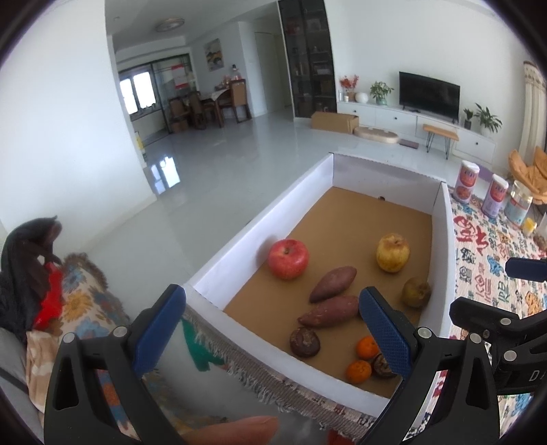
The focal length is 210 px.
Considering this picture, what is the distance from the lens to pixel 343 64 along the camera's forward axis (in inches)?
85.69

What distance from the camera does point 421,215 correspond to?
414 mm

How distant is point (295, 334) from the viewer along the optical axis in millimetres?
247

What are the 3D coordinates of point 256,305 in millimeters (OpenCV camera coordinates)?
(-23, 123, 315)

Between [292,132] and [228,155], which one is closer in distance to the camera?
[228,155]

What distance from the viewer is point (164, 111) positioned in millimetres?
4085

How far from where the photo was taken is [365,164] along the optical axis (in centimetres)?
45.7

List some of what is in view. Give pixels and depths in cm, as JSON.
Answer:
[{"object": "dull green-brown fruit", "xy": [415, 292], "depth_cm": 24.1}]

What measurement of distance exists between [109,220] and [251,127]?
2.734 m

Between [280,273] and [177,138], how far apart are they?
4.238m

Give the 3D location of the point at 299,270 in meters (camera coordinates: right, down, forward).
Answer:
(0.046, 0.068, 0.324)

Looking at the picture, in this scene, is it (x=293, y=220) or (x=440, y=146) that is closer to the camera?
(x=293, y=220)

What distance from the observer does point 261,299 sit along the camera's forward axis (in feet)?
1.058

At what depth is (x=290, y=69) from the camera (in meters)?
2.662

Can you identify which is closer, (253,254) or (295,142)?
(253,254)

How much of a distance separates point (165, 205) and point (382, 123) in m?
2.772

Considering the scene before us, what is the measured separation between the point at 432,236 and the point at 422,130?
2.568 metres

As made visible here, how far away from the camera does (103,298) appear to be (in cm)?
57.1
